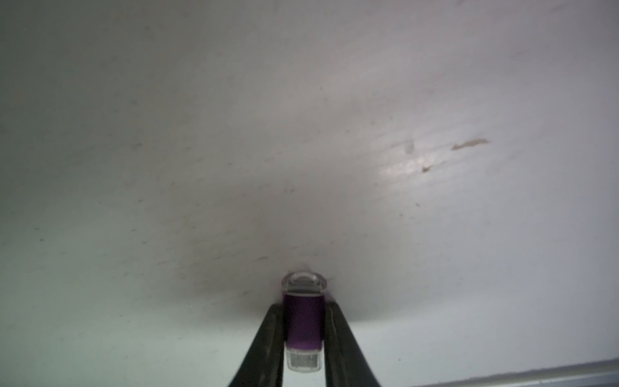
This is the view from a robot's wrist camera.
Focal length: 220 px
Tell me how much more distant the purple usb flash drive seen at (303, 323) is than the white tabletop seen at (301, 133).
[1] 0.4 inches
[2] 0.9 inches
[2]

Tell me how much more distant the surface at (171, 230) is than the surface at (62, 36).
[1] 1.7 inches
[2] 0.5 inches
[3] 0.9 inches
[3]

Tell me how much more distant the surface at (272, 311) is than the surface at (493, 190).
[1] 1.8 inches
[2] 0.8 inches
[2]

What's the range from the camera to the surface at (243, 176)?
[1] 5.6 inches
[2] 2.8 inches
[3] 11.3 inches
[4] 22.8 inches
[2]

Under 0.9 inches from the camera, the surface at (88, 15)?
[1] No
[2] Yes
[1]

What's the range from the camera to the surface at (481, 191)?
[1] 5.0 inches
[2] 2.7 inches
[2]

